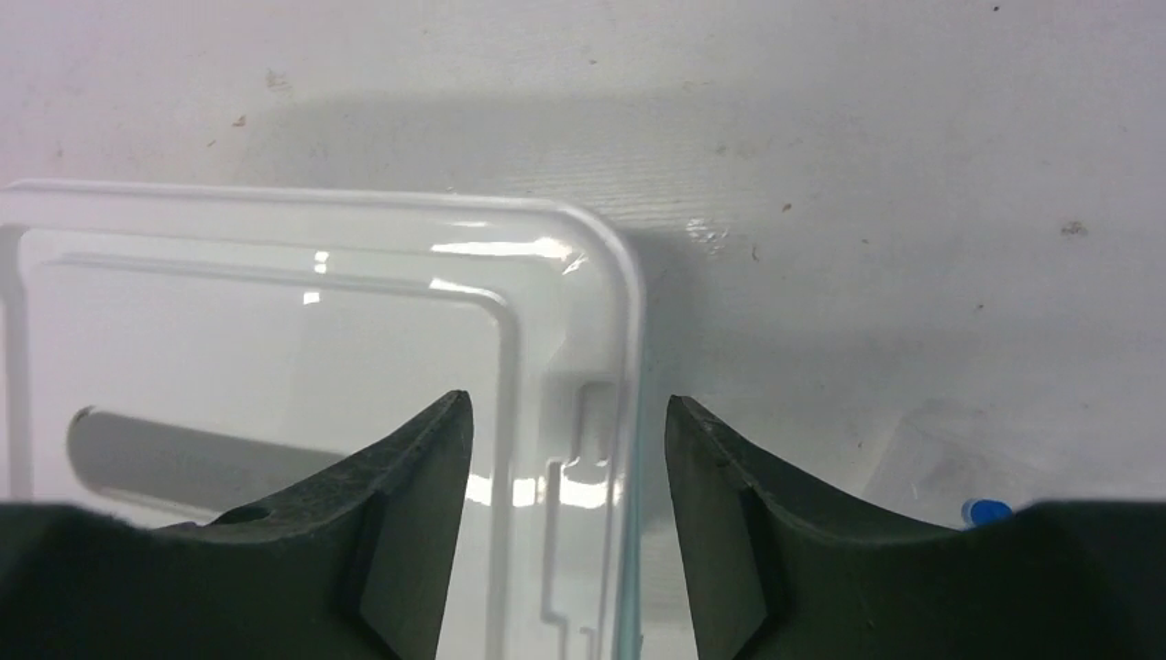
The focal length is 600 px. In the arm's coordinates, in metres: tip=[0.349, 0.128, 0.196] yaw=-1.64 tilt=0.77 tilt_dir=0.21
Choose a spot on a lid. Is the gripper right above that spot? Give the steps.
Lid: pixel (268, 316)
Where the gripper would land: (599, 371)
Offset right in the picture: about -0.123 m
Offset up in the picture: about 0.014 m
Picture right, in the arm's axes = (cos(yaw), sin(yaw)) = (cos(-1.64), sin(-1.64)) = (-0.069, -0.998)
Picture up, in the arm's axes = (-sin(yaw), cos(yaw)) = (0.998, -0.069)
Move = offset right * picture right + offset up * picture up = -0.123 * (-0.069, -0.998) + 0.014 * (0.998, -0.069) = (0.022, 0.122) m
Goal = tip + move = (0.349, 0.128) + (0.022, 0.122) = (0.371, 0.250) m
Length of the move = sqrt(0.022^2 + 0.122^2) = 0.124 m
Lined up (within 0.02 m)? 0.124 >= 0.02, so no
